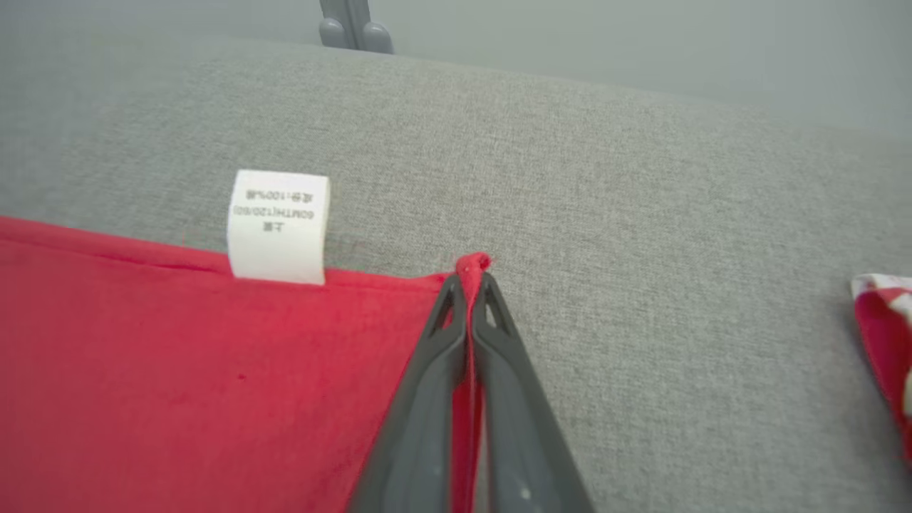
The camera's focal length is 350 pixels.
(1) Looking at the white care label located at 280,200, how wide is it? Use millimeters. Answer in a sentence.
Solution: Side to side, the width of the white care label located at 280,200 is about 28 millimeters.
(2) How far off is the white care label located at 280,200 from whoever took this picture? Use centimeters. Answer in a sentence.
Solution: The white care label located at 280,200 sits 10.0 centimeters from the camera.
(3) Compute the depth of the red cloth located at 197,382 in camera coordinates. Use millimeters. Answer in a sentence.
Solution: The distance between the lens and the red cloth located at 197,382 is 105 millimeters.
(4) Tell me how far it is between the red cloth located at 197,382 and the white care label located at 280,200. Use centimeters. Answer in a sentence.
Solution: The segment joining the red cloth located at 197,382 and the white care label located at 280,200 has a length of 6.2 centimeters.
